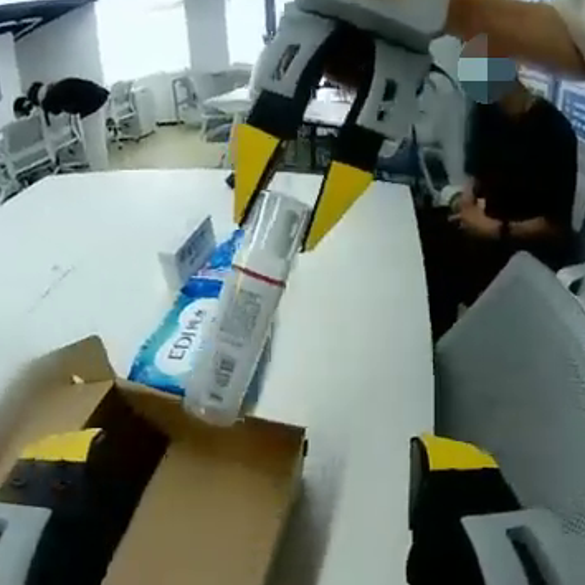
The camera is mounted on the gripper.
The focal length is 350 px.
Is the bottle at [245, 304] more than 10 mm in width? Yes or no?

Yes.

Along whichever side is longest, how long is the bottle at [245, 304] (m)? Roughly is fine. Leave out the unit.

0.12

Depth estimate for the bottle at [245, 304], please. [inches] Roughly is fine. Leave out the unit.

6

